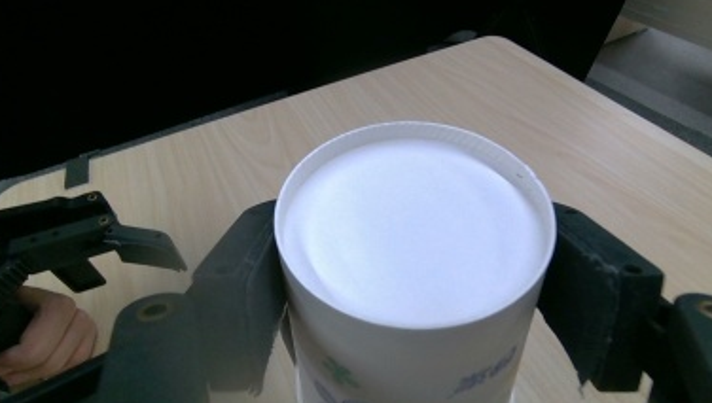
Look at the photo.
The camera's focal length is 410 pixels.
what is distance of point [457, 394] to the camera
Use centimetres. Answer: About 7.5 cm.
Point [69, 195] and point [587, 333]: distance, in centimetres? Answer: About 45.3 cm.
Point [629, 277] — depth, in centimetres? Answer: About 6.6 cm.
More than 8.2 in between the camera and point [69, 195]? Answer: Yes.
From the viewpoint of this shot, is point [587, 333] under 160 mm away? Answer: Yes.
